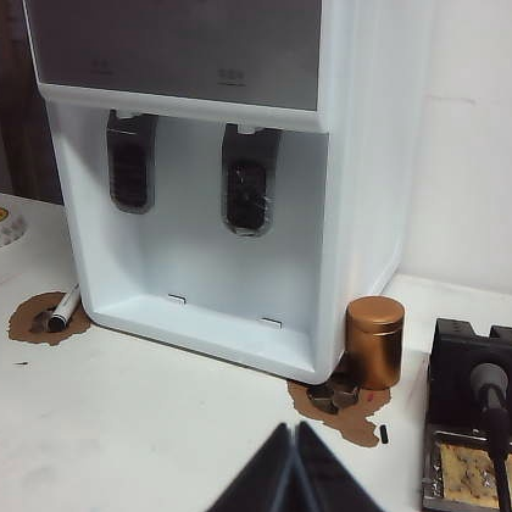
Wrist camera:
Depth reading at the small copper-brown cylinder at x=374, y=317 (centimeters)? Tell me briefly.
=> It's 43.7cm away.
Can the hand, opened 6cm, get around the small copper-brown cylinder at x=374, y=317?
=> yes
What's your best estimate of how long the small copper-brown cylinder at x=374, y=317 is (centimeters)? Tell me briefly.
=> My estimate is 7.6cm.
